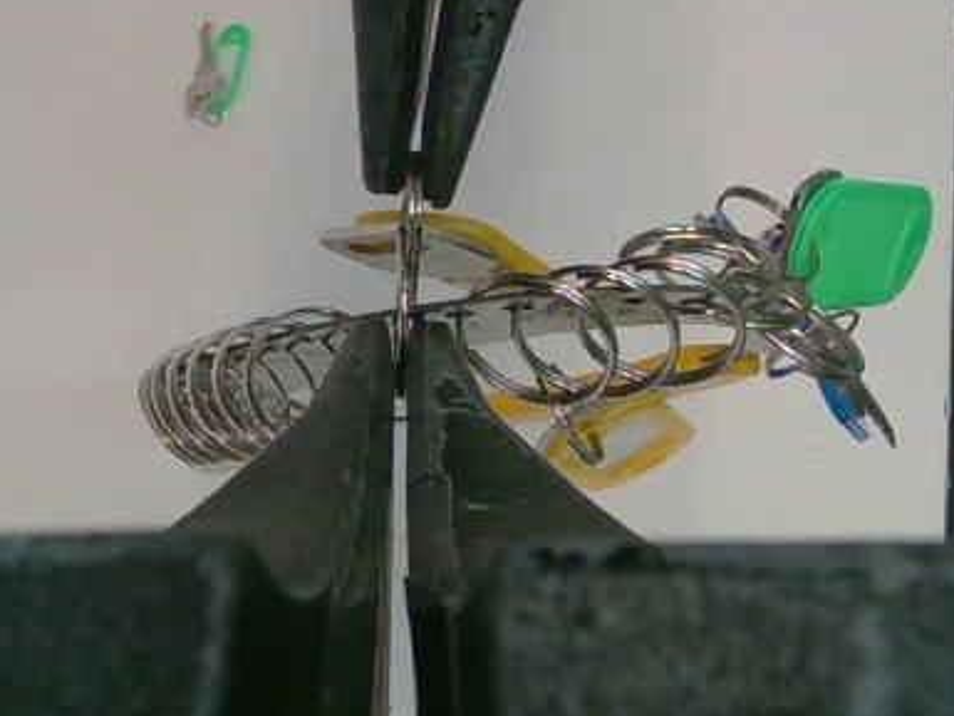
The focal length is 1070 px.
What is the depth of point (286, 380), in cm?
17.0
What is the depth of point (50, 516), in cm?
51.0
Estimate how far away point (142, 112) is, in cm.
55.9
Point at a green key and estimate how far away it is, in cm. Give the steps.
Location: (866, 221)
Edges: (852, 308), (865, 182)
Apparent size = √((865 - 852)² + (308 - 182)²) = 127 px
True size ≈ 2.1 cm
Depth = focal length × true size / apparent size = 1070 × 2.1 / 127 = 17.7 cm
